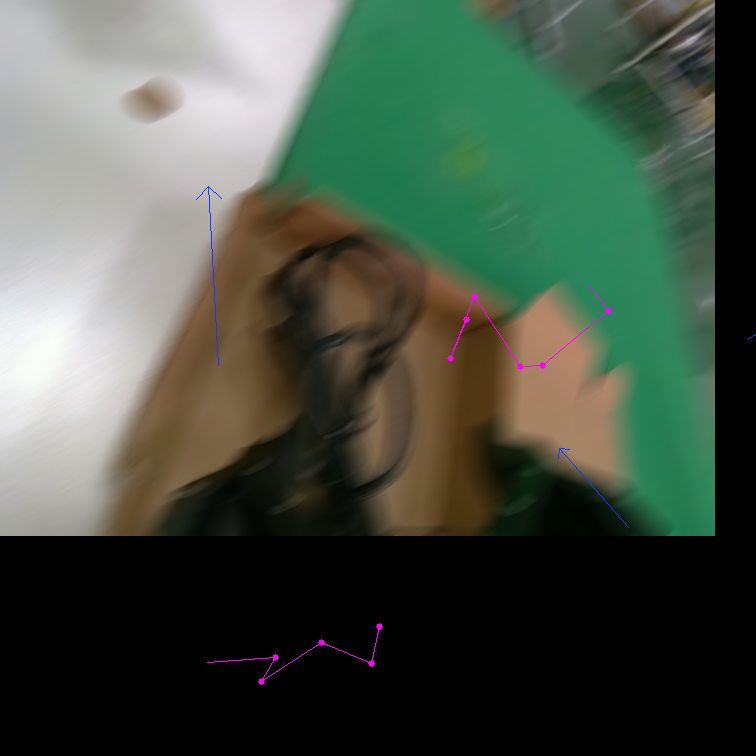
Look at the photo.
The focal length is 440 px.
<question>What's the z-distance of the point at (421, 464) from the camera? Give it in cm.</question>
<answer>30.1 centimeters</answer>
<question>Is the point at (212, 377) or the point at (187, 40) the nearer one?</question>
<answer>The point at (212, 377)</answer>
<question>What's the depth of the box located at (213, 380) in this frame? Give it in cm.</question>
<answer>24.6 centimeters</answer>
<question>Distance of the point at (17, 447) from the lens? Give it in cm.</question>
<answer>19.8 centimeters</answer>
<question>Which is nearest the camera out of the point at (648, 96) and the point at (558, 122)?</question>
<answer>The point at (558, 122)</answer>
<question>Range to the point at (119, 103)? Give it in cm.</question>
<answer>28.4 centimeters</answer>
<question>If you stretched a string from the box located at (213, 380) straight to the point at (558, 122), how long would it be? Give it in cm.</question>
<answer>59.2 centimeters</answer>
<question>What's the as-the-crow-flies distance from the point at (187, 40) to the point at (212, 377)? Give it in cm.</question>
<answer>25.5 centimeters</answer>
